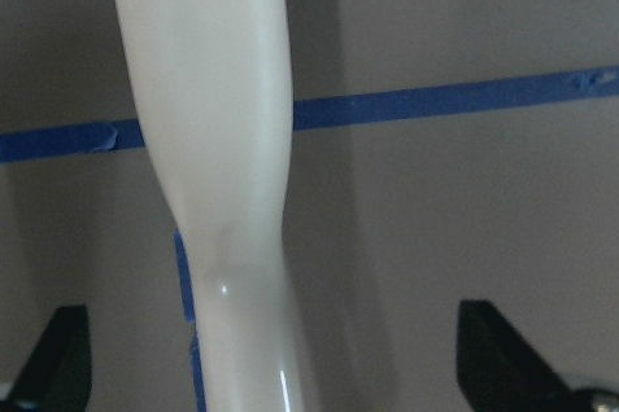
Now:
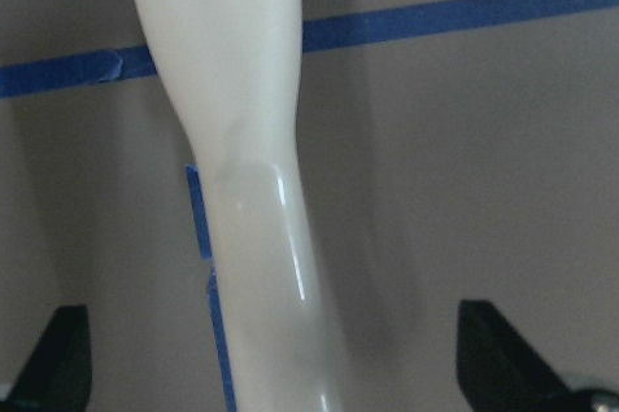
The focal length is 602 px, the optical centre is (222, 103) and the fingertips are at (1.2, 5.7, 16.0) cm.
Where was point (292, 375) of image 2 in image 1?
out of view
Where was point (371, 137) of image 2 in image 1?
[353, 211]
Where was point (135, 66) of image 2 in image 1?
[129, 138]
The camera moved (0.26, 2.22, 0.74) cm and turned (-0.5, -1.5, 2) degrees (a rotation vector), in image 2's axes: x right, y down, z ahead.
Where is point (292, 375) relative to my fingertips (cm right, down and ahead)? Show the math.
Match in image 1: out of view, so can't triangulate
Depth by eye ≈ 14.2 cm
Right of the camera = (x - centre x) × depth / focal length = (292 - 222) × 14.2 / 602 = 1.7 cm
Down from the camera = (y - centre y) × depth / focal length = (375 - 103) × 14.2 / 602 = 6.4 cm
From the fingertips = (right, down, depth) - fingertips = (1.7, 6.4, 14.2) - (1.2, 5.7, 16.0) = (0.5, 0.7, -1.8) cm
Would closing now pinch that exact spot? yes
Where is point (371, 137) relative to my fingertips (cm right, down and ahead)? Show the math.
Match in image 1: (353, 211)
Lens distortion: small
Without the rotation = (353, 211) rotated by (0.5, 1.5, -2) degrees = (373, 201)
Parallax in y = 201 - 137 = 64 px
Pixels from centre = 201 - 103 = 98 px
Depth = (focal length × move down - pixels from centre × move ahead) / parallax = (602 × 2.22 - 98 × 0.74) / 64 = (1336.44 - 72.52) / 64 = 1263.92 / 64 = 19.7 cm
Right of the camera = (x - centre x) × depth / focal length = (371 - 222) × 19.7 / 602 = 4.9 cm
Down from the camera = (y - centre y) × depth / focal length = (137 - 103) × 19.7 / 602 = 1.1 cm
From the fingertips = (right, down, depth) - fingertips = (4.9, 1.1, 19.7) - (1.2, 5.7, 16.0) = (3.7, -4.6, 3.7) cm
Would closing now pinch that exact spot? no
